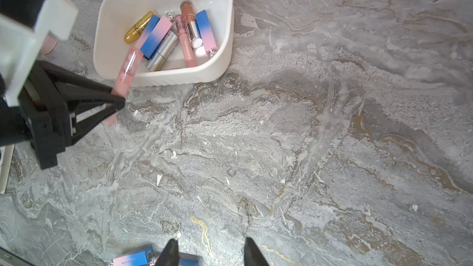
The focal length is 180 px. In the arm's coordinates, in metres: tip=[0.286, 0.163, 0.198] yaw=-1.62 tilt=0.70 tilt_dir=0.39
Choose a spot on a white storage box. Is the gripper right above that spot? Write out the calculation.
White storage box: pixel (129, 1)
Where the gripper would land: (255, 202)
Gap right in the picture ≈ -0.216 m
Gap up in the picture ≈ 0.338 m
Picture right, in the arm's axes = (cos(yaw), sin(yaw)) = (cos(-1.62), sin(-1.62)) = (-0.049, -0.999)
Picture up, in the arm's axes = (-sin(yaw), cos(yaw)) = (0.999, -0.049)
Move = gap right × picture right + gap up × picture up = -0.216 × (-0.049, -0.999) + 0.338 × (0.999, -0.049) = (0.348, 0.199) m
Target = tip + move = (0.286, 0.163) + (0.348, 0.199) = (0.634, 0.362) m
Distance to move = √(0.348² + 0.199²) = 0.401 m
Lined up (within 0.02 m)? 0.401 ≥ 0.02, so no
